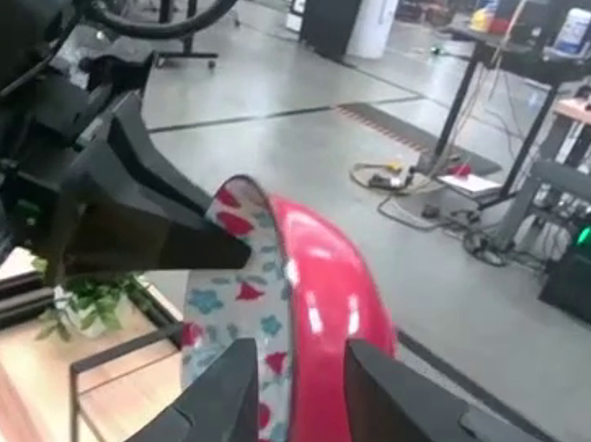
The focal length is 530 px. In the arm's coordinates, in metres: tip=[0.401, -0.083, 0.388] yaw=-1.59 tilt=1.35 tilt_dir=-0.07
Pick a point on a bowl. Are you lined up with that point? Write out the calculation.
Bowl: at (297, 302)
Where the gripper would land if it went straight down: (271, 438)
Gap right in the picture: about 0.003 m
Gap up in the picture: about 0.026 m
Picture right, in the arm's axes = (cos(yaw), sin(yaw)) = (cos(-1.59), sin(-1.59)) = (-0.019, -1.000)
Picture up, in the arm's axes = (-sin(yaw), cos(yaw)) = (1.000, -0.019)
Move = gap right * picture right + gap up * picture up = 0.003 * (-0.019, -1.000) + 0.026 * (1.000, -0.019) = (0.026, -0.003) m
Target = tip + move = (0.401, -0.083) + (0.026, -0.003) = (0.427, -0.086) m
Distance to move = sqrt(0.026^2 + (-0.003)^2) = 0.026 m
Lined up (within 0.02 m)? 0.026 >= 0.02, so no
